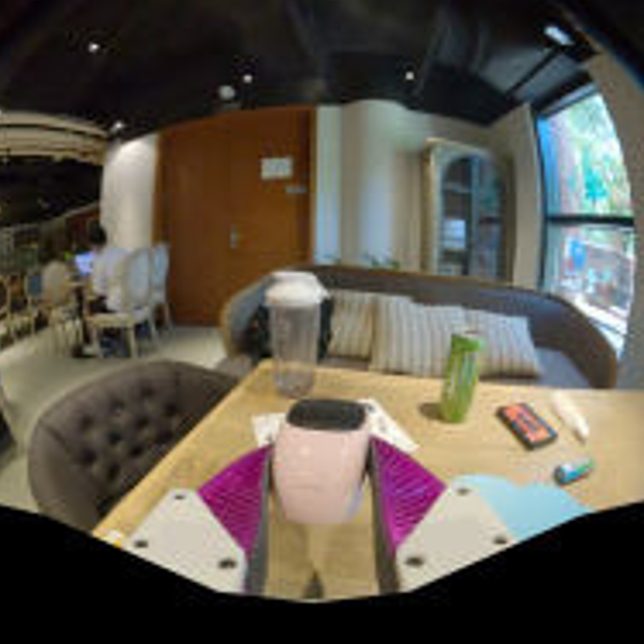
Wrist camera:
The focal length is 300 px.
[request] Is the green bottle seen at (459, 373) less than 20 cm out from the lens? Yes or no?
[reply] no
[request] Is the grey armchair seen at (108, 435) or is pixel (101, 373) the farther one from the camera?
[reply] pixel (101, 373)
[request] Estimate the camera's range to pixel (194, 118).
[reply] 265.8 cm
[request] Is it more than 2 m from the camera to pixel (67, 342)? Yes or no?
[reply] yes
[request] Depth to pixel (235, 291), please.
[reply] 327.6 cm
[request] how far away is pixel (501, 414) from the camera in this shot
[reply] 44.8 cm
